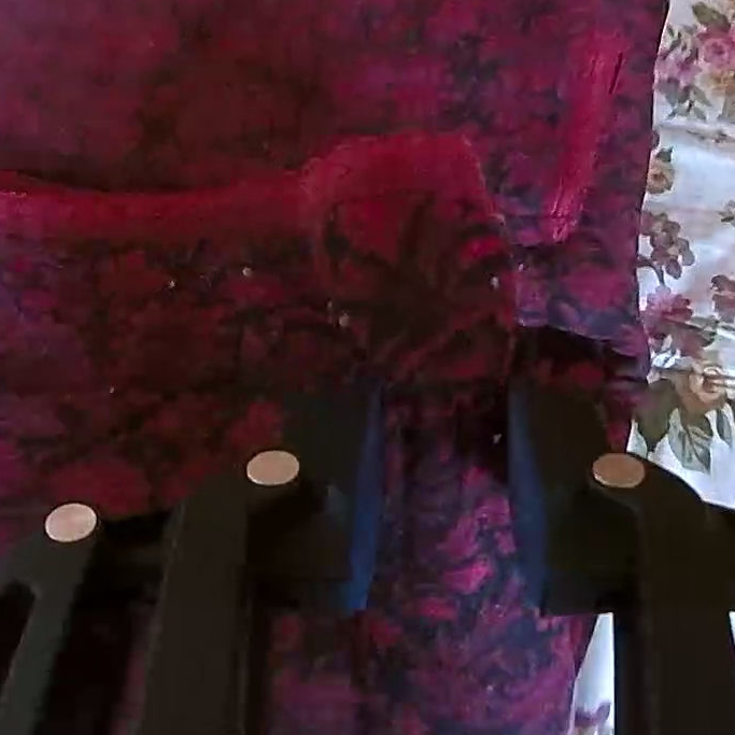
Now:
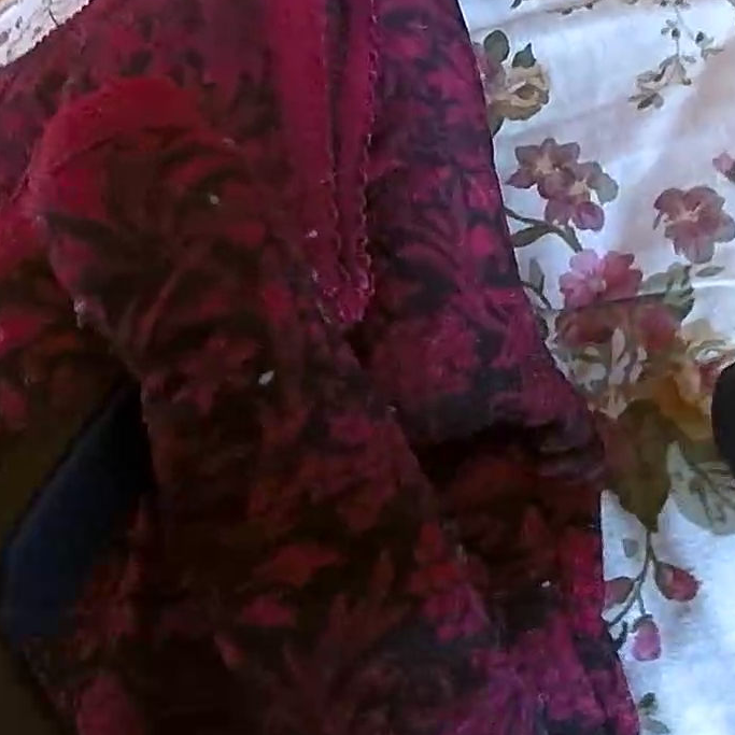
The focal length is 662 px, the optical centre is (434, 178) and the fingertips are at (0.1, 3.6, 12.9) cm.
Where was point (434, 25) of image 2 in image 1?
[641, 116]
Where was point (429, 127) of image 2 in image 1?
[620, 173]
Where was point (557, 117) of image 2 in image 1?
[672, 203]
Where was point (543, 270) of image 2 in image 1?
[639, 286]
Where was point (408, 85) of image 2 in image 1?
[615, 143]
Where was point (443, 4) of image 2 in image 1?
[648, 104]
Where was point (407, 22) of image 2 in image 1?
[626, 105]
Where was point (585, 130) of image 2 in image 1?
[687, 219]
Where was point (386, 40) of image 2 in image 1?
[614, 109]
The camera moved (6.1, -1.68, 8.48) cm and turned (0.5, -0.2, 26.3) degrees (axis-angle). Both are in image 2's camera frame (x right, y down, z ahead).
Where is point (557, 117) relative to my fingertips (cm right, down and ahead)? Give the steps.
In image 1: (672, 203)
Lens distortion: too large to triangulate
Estimated depth ≈ 17.3 cm
Right of the camera = (x - centre x) × depth / focal length = (557 - 434) × 17.3 / 662 = 3.2 cm
Down from the camera = (y - centre y) × depth / focal length = (117 - 178) × 17.3 / 662 = -1.6 cm
From the fingertips = (right, down, depth) - fingertips = (3.2, -1.6, 17.3) - (0.1, 3.6, 12.9) = (3.1, -5.2, 4.4) cm
If I closed now, would that point be between the fingertips? no
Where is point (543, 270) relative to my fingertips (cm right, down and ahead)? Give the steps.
In image 1: (639, 286)
Lens distortion: too large to triangulate
Estimated depth ≈ 14.4 cm
Right of the camera = (x - centre x) × depth / focal length = (543 - 434) × 14.4 / 662 = 2.4 cm
Down from the camera = (y - centre y) × depth / focal length = (270 - 178) × 14.4 / 662 = 2.0 cm
From the fingertips = (right, down, depth) - fingertips = (2.4, 2.0, 14.4) - (0.1, 3.6, 12.9) = (2.3, -1.6, 1.5) cm
If I closed now, would that point be between the fingertips? no
